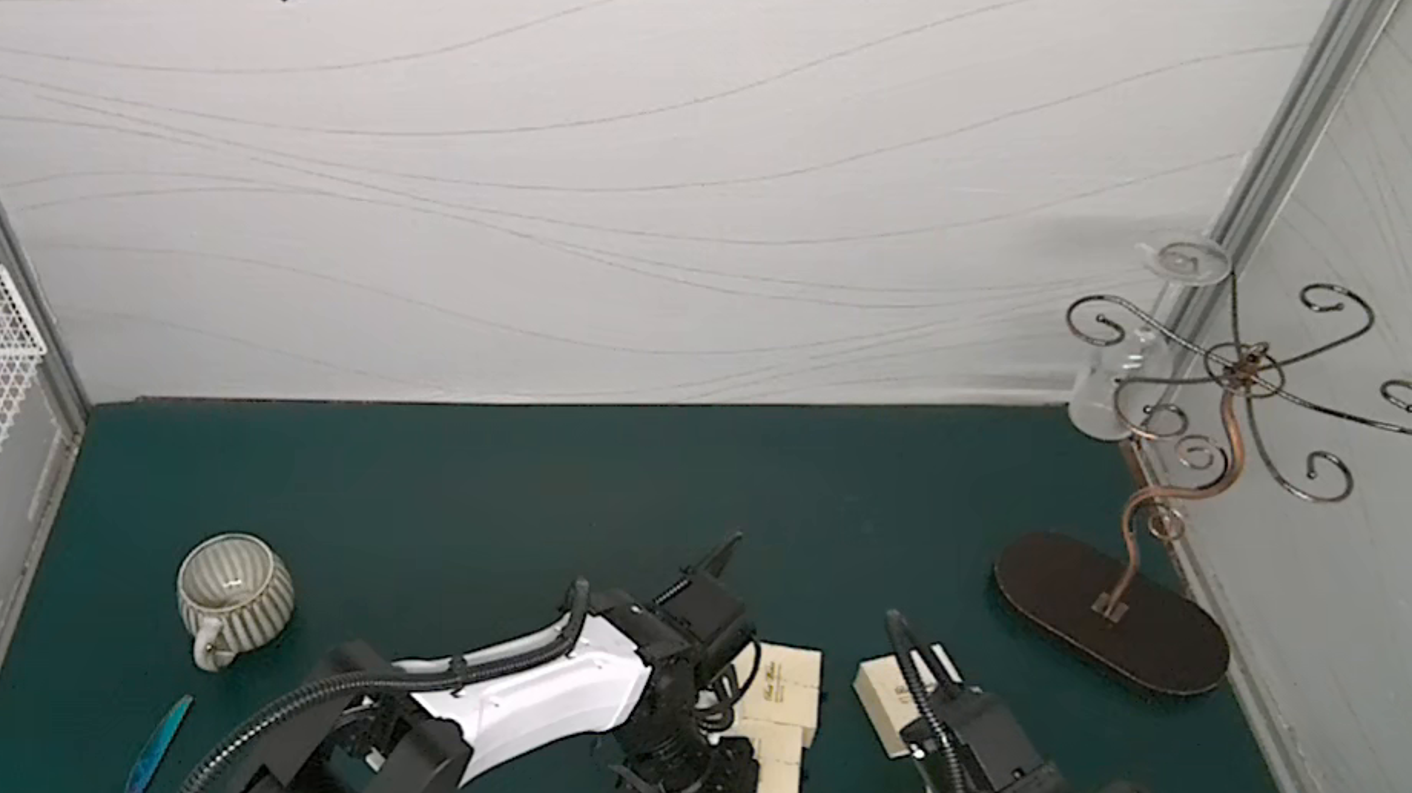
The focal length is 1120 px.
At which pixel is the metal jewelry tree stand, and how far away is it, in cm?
(1205, 379), 82.4 cm
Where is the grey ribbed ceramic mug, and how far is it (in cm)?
(235, 585), 107.4 cm
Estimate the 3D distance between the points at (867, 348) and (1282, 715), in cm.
53.5
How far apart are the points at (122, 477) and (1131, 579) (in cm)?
101.5
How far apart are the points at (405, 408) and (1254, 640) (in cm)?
90.3
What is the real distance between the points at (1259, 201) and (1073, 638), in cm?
44.6
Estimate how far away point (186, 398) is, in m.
1.261
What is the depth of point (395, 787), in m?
0.532
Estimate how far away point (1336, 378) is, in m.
0.823
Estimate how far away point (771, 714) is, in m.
0.962
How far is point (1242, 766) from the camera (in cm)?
98.9
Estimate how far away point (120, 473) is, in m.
1.196
